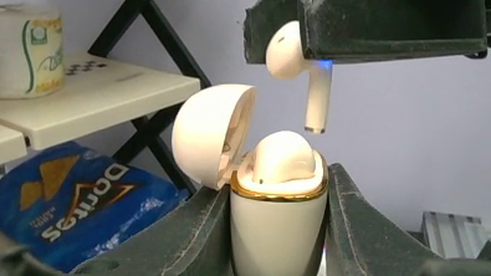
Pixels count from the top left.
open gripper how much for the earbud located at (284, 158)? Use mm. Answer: Roughly 14mm.
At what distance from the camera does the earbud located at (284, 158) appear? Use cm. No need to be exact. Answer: Somewhere near 11cm.
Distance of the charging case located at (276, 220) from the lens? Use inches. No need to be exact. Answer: I'd estimate 4in.
